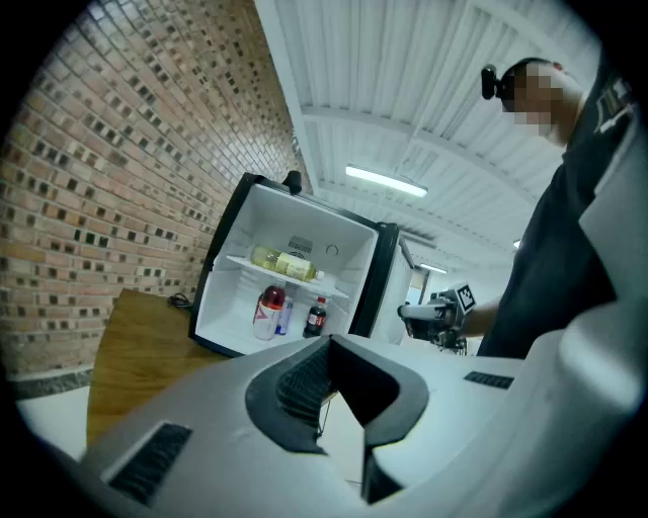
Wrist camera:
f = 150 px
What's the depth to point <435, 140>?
about 119.0 centimetres
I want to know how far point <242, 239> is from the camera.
about 44.7 centimetres
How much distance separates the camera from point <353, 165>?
about 180.2 centimetres
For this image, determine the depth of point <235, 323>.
about 44.3 centimetres
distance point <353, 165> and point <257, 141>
about 121.8 centimetres
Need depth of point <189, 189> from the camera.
about 72.0 centimetres
